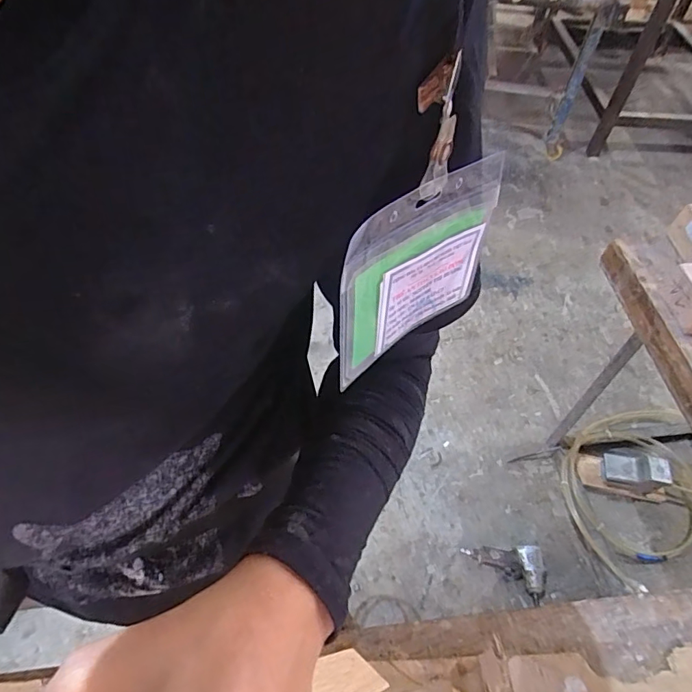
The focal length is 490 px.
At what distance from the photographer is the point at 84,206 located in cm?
16.4

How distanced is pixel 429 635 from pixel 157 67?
1.611 feet

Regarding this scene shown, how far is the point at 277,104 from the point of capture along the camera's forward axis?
0.169m

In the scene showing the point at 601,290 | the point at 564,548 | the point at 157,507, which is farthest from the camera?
the point at 601,290

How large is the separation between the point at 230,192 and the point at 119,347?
0.233 feet

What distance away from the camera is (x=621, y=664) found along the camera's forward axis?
0.444 m

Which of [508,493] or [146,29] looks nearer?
[146,29]

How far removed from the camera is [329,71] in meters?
0.165

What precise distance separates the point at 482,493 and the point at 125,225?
4.351 feet

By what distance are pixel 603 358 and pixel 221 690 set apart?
167.0cm

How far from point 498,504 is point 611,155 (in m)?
1.800

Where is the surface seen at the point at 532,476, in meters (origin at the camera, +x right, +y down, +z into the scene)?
(0.524, 0.367, 1.368)

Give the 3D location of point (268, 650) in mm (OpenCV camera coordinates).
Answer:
(-28, 111, 178)

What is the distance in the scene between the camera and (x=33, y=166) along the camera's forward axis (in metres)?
0.157

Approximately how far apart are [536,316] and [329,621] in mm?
1655

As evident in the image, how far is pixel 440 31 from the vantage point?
0.535ft

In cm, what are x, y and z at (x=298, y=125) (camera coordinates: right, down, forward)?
(-1.7, -7.9, 17.3)

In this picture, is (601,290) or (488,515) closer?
(488,515)

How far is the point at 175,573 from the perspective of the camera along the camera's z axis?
0.352m

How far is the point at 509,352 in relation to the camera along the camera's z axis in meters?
1.610

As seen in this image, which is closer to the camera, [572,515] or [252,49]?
[252,49]

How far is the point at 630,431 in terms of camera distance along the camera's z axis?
4.508 ft

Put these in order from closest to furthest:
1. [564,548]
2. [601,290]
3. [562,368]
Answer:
[564,548]
[562,368]
[601,290]
